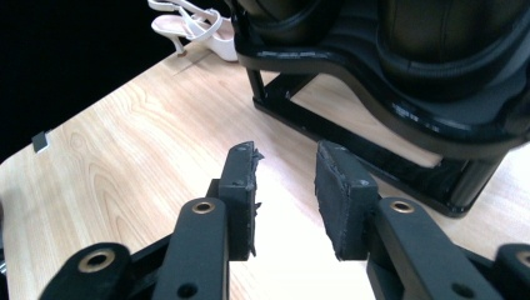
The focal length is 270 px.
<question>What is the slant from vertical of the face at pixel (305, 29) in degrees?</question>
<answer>Around 0 deg.</answer>
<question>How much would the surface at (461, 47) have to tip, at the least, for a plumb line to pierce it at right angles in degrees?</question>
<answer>Around 89 deg.</answer>
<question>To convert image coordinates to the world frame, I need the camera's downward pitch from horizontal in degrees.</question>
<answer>Around 49 deg.</answer>
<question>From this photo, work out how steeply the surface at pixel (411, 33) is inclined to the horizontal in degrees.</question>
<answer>Around 88 deg.</answer>
